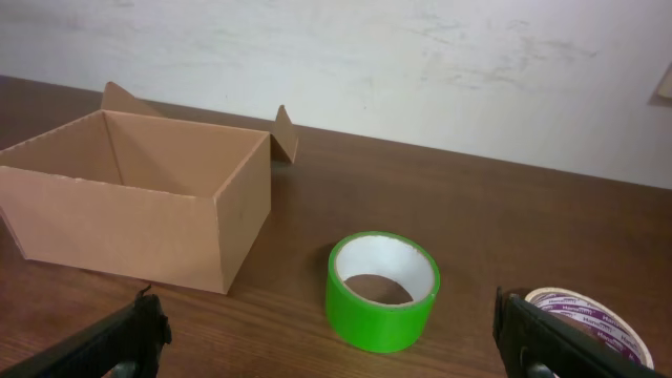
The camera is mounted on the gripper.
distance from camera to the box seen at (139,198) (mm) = 252
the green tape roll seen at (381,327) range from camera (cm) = 24.7
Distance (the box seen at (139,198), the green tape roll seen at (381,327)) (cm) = 20.2
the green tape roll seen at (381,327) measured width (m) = 0.081
